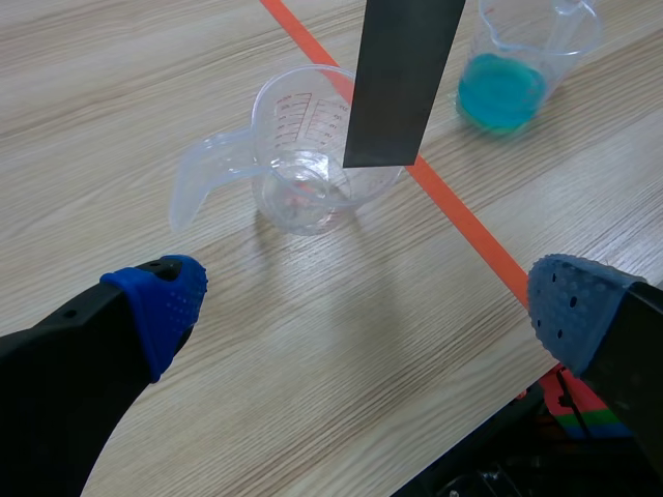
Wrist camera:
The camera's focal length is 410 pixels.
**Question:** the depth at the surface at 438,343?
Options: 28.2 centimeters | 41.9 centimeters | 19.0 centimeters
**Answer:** 28.2 centimeters

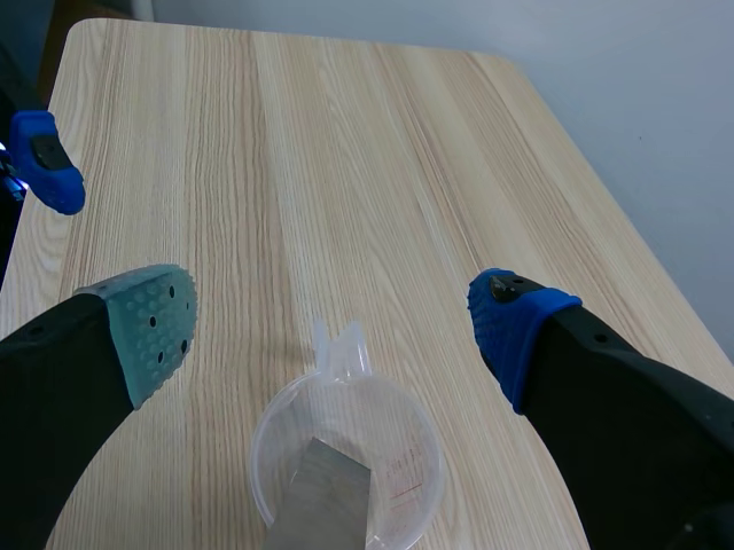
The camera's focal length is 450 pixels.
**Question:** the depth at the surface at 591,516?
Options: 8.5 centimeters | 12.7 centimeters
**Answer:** 8.5 centimeters

